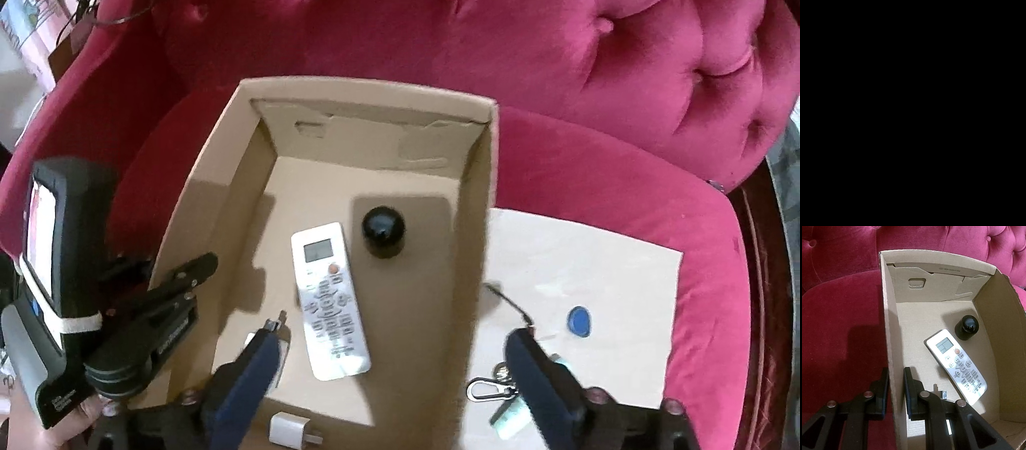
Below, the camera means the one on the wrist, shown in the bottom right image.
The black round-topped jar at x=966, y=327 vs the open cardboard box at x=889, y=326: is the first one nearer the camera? No
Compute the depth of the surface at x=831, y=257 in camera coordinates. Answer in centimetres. 20.8 centimetres
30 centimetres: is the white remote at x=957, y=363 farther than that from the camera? No
